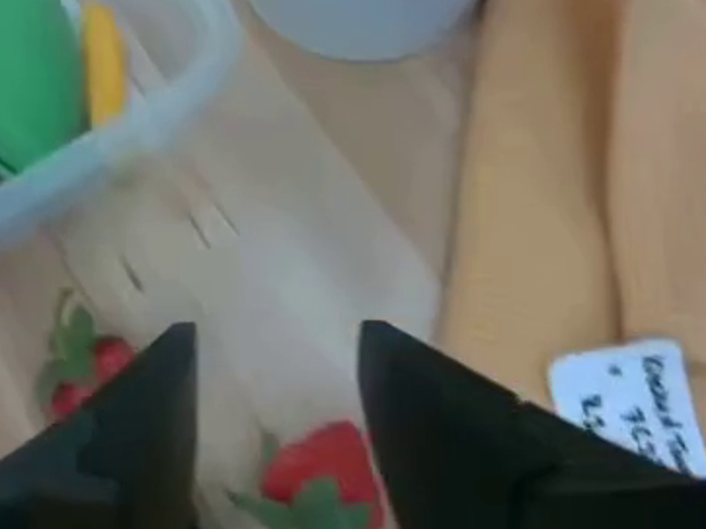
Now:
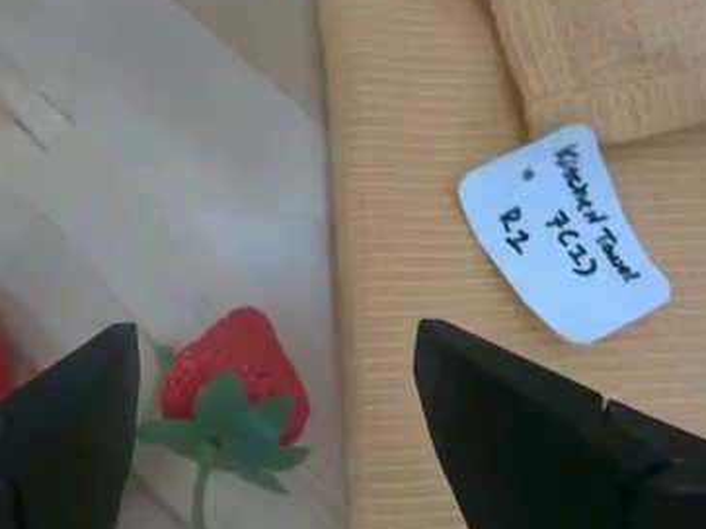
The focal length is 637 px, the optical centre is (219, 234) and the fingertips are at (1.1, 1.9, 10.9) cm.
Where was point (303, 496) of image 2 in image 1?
out of view
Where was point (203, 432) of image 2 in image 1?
[294, 518]
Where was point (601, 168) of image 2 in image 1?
[683, 382]
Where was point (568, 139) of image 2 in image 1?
[657, 350]
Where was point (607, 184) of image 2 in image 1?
[686, 397]
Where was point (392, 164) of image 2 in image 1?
[496, 333]
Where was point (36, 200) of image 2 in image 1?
[193, 287]
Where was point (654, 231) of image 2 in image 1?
out of view
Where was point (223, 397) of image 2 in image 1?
[317, 495]
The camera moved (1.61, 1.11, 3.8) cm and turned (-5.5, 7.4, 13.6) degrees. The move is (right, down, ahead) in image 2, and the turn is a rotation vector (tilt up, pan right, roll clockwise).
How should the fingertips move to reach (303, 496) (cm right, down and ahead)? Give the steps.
Match in image 1: out of view, so can't triangulate
Estimated depth ≈ 15.3 cm
Right of the camera = (x - centre x) × depth / focal length = (303 - 219) × 15.3 / 637 = 2.0 cm
Down from the camera = (y - centre y) × depth / focal length = (496 - 234) × 15.3 / 637 = 6.3 cm
Offset = (right, down, depth) - fingertips = (2.0, 6.3, 15.3) - (1.1, 1.9, 10.9) = (0.9, 4.4, 4.4) cm
Between the fingers? no
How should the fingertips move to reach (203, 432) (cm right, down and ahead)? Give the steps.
Match in image 1: (294, 518)
Lens distortion: small
With the camera's turn undone = (294, 518) rotated by (5.5, -7.4, -13.6) degrees = (265, 430)
Parallax in x = 265 - 203 = 62 px
Pixels from centre = 265 - 219 = 46 px
Depth = (focal length × move right - pixels from centre × move ahead) / parallax = (637 × 1.61 - 46 × 3.8) / 62 = (1025.57 - 174.8) / 62 = 850.77 / 62 = 13.7 cm
Right of the camera = (x - centre x) × depth / focal length = (203 - 219) × 13.7 / 637 = -0.3 cm
Down from the camera = (y - centre y) × depth / focal length = (432 - 234) × 13.7 / 637 = 4.3 cm
Offset = (right, down, depth) - fingertips = (-0.3, 4.3, 13.7) - (1.1, 1.9, 10.9) = (-1.4, 2.4, 2.8) cm
Between the fingers? no
